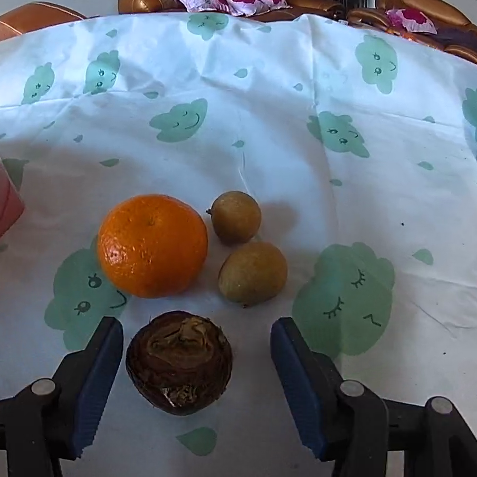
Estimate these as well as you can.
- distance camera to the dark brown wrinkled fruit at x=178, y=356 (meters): 0.103
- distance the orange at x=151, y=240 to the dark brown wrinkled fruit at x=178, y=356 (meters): 0.046
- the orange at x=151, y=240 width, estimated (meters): 0.047
